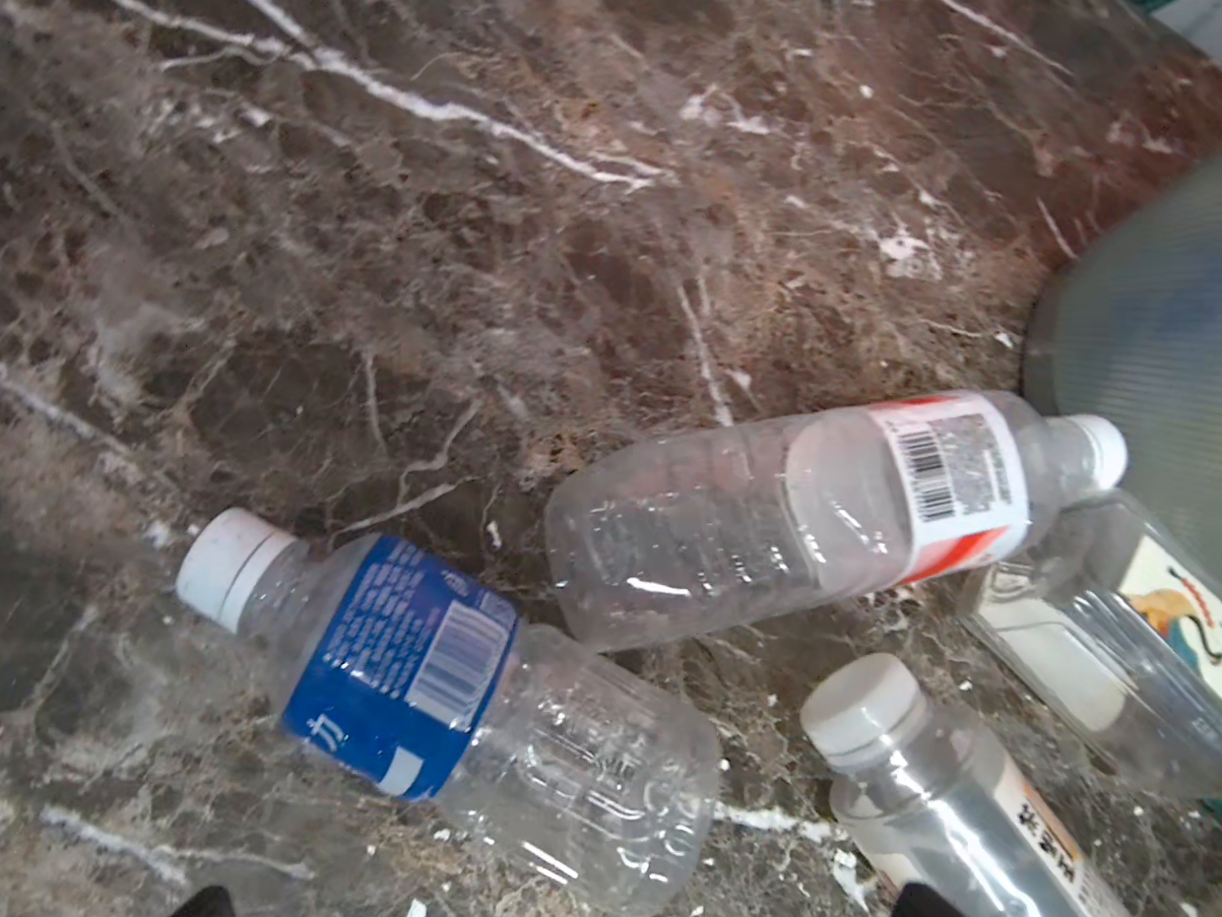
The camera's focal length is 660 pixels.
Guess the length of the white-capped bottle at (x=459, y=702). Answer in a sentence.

It's 16.1 cm long.

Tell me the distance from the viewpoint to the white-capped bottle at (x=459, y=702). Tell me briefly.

Maybe 17.4 cm.

